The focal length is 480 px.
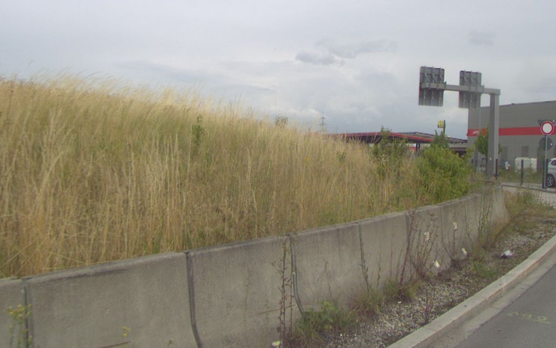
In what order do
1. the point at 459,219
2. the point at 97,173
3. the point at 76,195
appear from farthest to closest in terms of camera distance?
the point at 459,219
the point at 97,173
the point at 76,195

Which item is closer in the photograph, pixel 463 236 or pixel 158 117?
pixel 463 236

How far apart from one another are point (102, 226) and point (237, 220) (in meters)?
1.40

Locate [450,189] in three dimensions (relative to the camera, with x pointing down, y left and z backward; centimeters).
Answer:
(28, -320, -883)

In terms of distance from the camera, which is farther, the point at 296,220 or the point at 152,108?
the point at 152,108

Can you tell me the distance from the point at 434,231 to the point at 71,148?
177 inches

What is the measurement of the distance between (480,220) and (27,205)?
20.5 feet

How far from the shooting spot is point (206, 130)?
995 cm

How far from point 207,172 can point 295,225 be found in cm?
155

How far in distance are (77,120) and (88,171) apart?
3128 millimetres

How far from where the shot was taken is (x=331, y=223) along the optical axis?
6745mm

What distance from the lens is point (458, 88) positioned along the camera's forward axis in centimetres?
3873

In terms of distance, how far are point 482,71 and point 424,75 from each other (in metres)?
5.87

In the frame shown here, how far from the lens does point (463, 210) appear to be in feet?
22.5

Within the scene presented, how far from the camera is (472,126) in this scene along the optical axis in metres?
70.5

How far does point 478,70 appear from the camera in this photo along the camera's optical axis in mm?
39752

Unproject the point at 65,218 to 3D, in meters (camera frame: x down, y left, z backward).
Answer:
(0.37, 1.86, -4.28)

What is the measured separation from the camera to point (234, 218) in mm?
5309

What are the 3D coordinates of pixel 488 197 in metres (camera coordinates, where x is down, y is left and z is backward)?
(0.37, -3.41, -7.70)

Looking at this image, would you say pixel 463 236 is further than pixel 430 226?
Yes

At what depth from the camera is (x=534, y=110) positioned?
200 ft

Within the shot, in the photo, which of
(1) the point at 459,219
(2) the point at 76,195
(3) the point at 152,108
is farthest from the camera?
(3) the point at 152,108

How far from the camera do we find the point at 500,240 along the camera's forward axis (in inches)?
283
